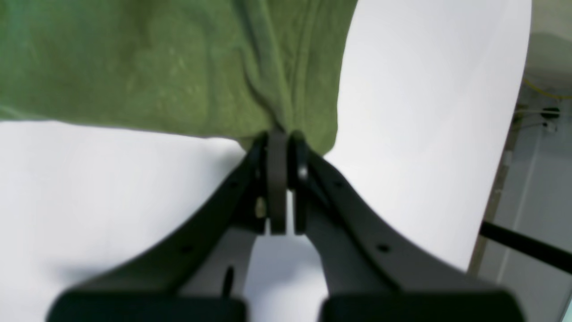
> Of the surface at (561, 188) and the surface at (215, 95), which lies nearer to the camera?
The surface at (215, 95)
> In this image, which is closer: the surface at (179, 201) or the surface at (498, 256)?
The surface at (179, 201)
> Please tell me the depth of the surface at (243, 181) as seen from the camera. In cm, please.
8.7 cm
